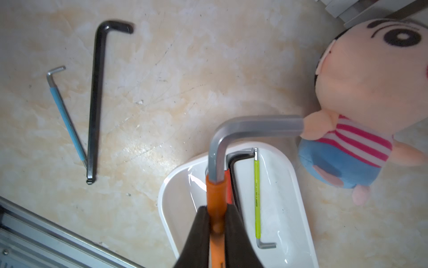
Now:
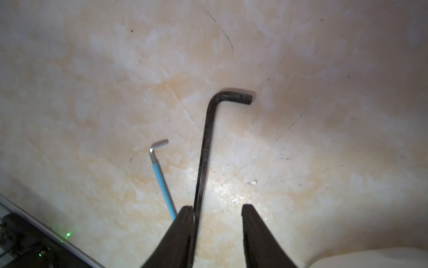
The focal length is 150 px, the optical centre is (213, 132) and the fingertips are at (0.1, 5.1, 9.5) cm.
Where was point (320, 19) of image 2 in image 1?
out of view
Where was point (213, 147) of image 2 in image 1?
[105, 72]
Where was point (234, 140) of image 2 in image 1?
[122, 66]
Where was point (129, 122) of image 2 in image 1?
[26, 49]
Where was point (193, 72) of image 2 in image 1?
[84, 4]
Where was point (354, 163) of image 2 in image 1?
[210, 82]
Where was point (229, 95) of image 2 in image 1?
[113, 24]
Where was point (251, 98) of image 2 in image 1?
[131, 28]
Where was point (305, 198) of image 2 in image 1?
[179, 112]
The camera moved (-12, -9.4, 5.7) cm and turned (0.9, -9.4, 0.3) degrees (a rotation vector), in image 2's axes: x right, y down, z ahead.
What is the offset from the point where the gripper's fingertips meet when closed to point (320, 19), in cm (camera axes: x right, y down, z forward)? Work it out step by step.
Same point in image 1: out of view, so can't triangulate
Depth ≈ 15.0 cm
Right of the camera ≈ 10.7 cm
Down from the camera ≈ -10.5 cm
Offset = (right, down, depth) - fingertips = (10.7, -10.5, 15.0) - (0.1, 5.1, 9.5) = (10.6, -15.6, 5.5) cm
Is that point where the fingertips would close? no
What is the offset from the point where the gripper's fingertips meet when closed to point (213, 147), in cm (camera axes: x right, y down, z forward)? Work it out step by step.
Same point in image 1: (105, 72)
Lens distortion: small
Without the rotation = (105, 72) rotated by (-0.9, 9.4, -0.3) degrees = (139, 81)
Disparity in x = 139 - 213 = -74 px
Pixels from centre = 139 - 213 = -74 px
Depth = (focal length · move right - pixels from centre · move ahead) / disparity = (150 · (-12) - (-74) · 5.7) / (-74) = (-1800 - (-421.8)) / (-74) = -1378.2 / (-74) = 18.6 cm
Right of the camera ≈ 0.0 cm
Down from the camera ≈ 1.6 cm
Offset = (right, down, depth) - fingertips = (0.0, 1.6, 18.6) - (0.1, 5.1, 9.5) = (-0.1, -3.5, 9.1) cm
Is that point where the fingertips would close? no
